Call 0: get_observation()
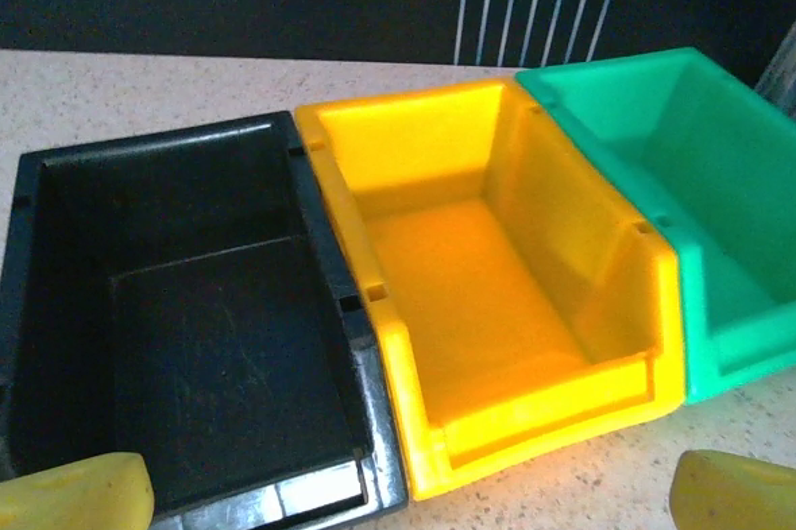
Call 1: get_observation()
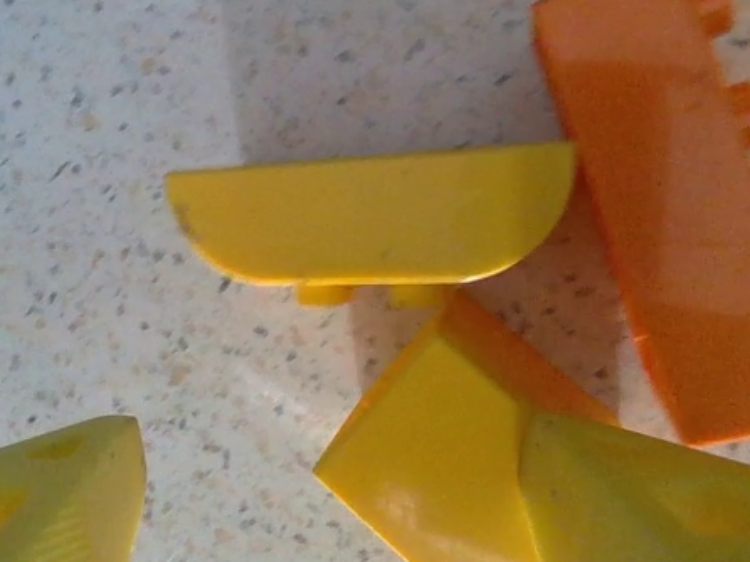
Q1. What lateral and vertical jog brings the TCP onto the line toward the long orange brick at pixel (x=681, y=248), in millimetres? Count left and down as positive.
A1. (-45, -29)

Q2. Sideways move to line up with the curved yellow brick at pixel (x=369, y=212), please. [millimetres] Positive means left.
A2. -5

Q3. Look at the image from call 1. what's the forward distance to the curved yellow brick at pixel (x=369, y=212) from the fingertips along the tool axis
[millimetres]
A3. 19

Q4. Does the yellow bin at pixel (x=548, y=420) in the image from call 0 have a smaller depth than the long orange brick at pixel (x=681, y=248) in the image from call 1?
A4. No

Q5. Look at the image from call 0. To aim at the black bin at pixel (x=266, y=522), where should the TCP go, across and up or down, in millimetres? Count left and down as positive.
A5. (48, 80)

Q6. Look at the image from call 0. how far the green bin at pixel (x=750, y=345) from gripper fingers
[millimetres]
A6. 197

